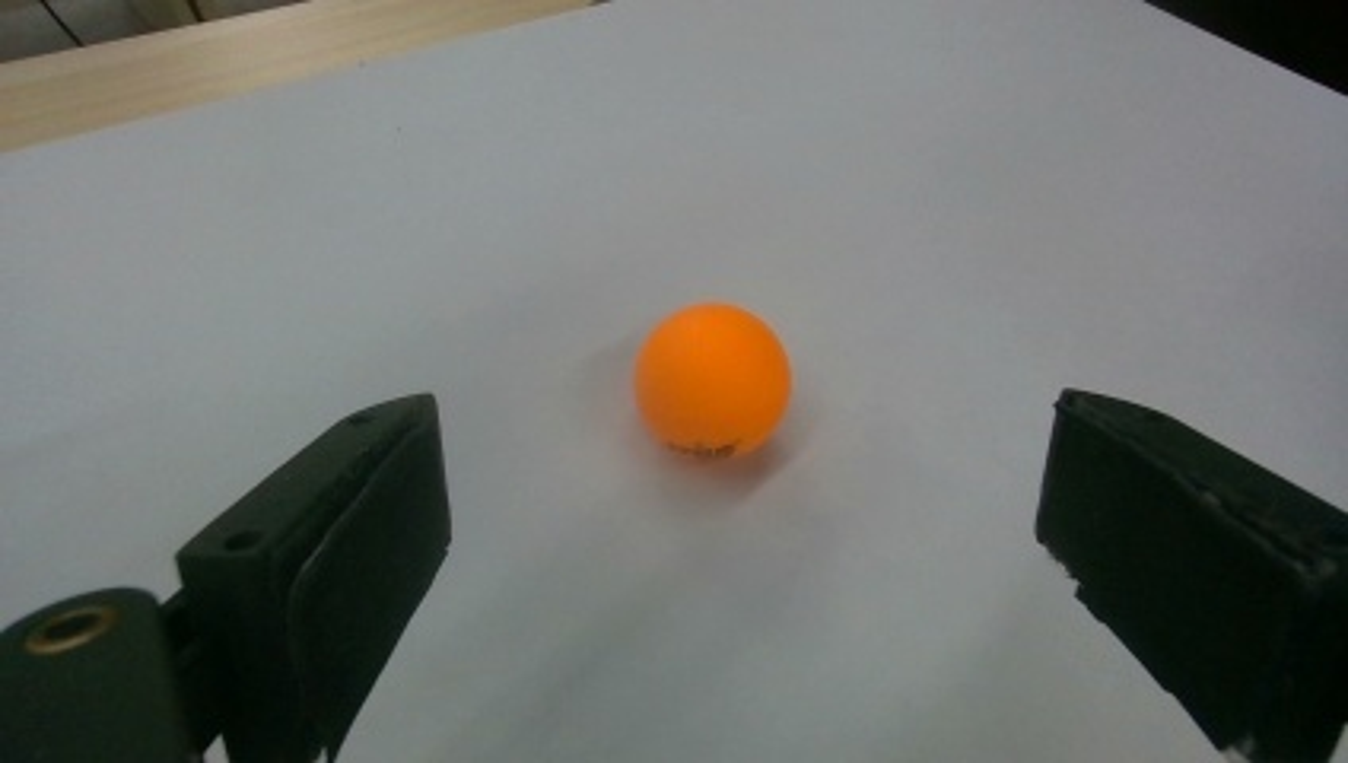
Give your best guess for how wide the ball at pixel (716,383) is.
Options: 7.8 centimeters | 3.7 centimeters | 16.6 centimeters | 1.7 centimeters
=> 3.7 centimeters
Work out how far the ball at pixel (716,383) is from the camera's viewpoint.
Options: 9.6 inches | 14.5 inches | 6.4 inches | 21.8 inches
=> 6.4 inches
